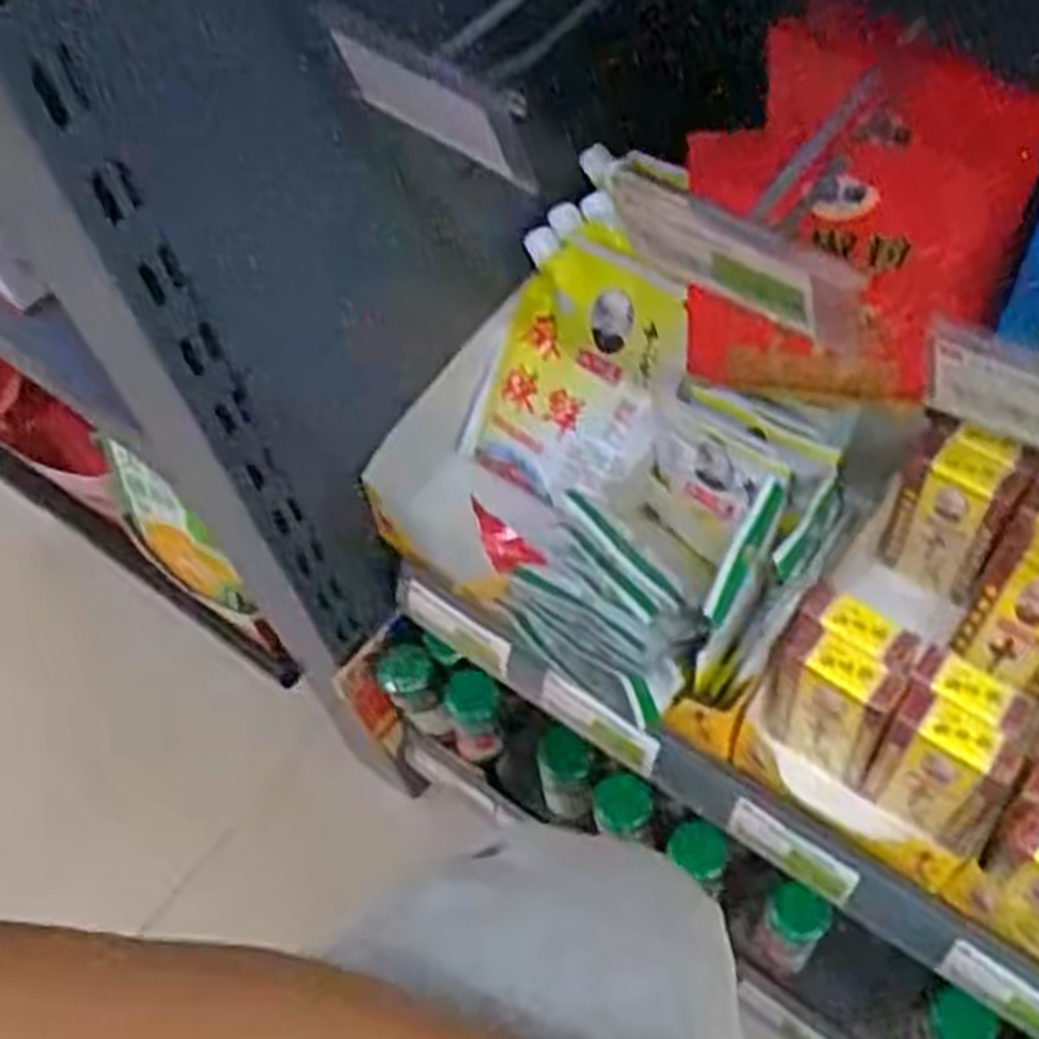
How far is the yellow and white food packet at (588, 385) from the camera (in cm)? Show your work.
Edges: (618, 231), (501, 474)
Physical span ≈ 16.4 cm
Span in pixels = √((618 − 501)² + (474 − 231)²) = 270 px
Focal length ≈ 1160 px
Distance = focal length × physical span / span in pixels = 1160 × 16.4 / 270 = 70.5 cm
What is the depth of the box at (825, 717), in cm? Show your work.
Edges: (772, 672), (883, 732)
Physical span ≈ 6.7 cm
Span in pixels = √((883 − 772)² + (732 − 672)²) = 126 px
Distance = focal length × physical span / span in pixels = 1160 × 6.7 / 126 = 61.7 cm
